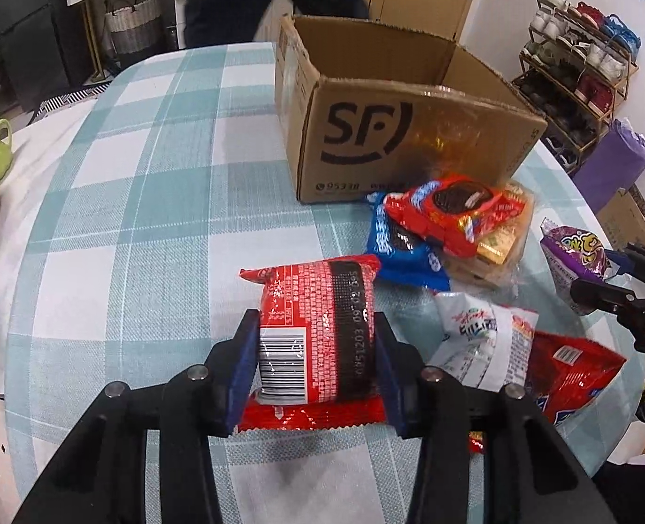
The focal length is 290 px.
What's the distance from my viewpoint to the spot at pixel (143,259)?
~20.9 centimetres
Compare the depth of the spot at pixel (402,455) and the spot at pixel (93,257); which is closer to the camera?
The spot at pixel (402,455)
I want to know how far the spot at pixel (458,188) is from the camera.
~20.1 centimetres
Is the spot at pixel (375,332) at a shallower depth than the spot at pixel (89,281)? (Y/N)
Y
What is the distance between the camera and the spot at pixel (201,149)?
~28.0 centimetres
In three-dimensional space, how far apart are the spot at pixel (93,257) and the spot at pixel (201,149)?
~16.2 centimetres
